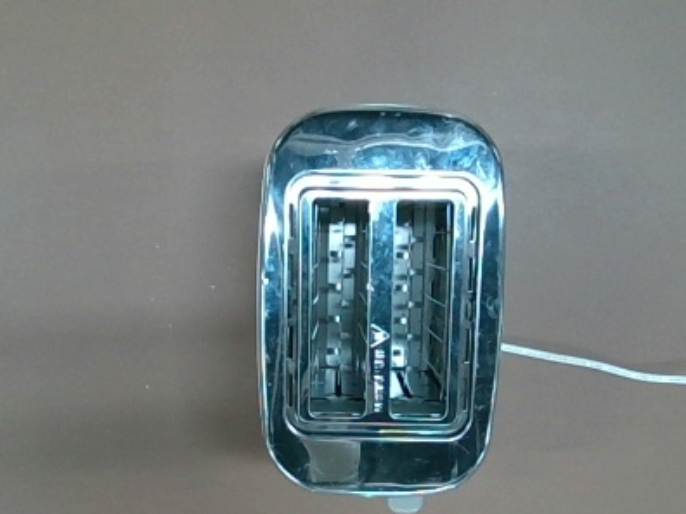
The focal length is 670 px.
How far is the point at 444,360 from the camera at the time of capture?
0.44m

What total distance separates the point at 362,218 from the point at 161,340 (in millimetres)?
259

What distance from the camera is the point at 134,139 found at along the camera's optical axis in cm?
59.7

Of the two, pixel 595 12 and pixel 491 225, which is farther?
pixel 595 12

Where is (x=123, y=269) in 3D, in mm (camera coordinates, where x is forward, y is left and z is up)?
(600, 197, -11)

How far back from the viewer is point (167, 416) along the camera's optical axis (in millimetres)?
605

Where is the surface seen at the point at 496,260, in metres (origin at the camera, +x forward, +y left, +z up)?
(0.424, -0.096, -0.003)

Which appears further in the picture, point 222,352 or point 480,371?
point 222,352

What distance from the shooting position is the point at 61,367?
1.976 ft

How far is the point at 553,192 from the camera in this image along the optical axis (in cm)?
60.0

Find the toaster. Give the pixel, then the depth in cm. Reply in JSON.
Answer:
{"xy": [381, 322], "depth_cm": 41.9}

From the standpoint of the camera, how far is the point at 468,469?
426mm

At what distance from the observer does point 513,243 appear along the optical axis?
0.60 metres

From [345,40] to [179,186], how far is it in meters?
0.19

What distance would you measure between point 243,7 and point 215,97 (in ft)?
0.26

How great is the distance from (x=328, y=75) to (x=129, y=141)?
0.601 ft

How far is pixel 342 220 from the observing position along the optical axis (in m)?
0.47
